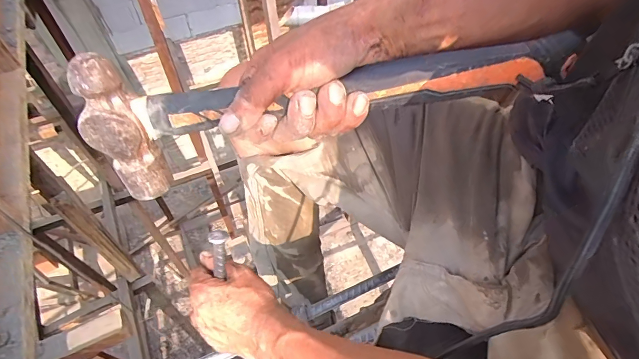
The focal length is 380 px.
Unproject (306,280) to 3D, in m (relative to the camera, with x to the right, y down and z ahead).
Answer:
(-0.021, 0.162, 0.600)

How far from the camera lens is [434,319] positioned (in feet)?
1.04

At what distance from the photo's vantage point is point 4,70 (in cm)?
113.5

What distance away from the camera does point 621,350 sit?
24.0cm

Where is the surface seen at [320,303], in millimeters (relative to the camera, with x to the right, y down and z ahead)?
(2, 145, 438)

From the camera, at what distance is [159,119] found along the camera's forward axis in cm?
27.7

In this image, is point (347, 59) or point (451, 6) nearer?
point (347, 59)

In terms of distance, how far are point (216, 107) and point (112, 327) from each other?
0.68m

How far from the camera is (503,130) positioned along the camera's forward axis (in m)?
0.39

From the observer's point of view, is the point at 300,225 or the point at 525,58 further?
the point at 300,225

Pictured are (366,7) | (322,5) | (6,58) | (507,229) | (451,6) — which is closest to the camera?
(366,7)

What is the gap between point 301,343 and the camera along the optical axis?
308mm

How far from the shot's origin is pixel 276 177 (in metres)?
0.52

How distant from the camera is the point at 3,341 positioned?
0.69 m

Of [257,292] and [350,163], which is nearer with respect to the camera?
[257,292]

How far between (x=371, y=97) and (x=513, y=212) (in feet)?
0.55

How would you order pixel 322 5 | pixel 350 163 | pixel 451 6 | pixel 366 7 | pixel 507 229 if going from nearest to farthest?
pixel 366 7, pixel 451 6, pixel 507 229, pixel 350 163, pixel 322 5

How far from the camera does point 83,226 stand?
1429mm

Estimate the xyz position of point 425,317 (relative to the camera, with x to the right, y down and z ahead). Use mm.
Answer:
(90, 116, 318)

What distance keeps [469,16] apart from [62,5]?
280.5cm

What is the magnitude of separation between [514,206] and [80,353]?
83.1 cm

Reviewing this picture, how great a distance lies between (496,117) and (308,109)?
238 millimetres

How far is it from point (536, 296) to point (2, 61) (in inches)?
57.30
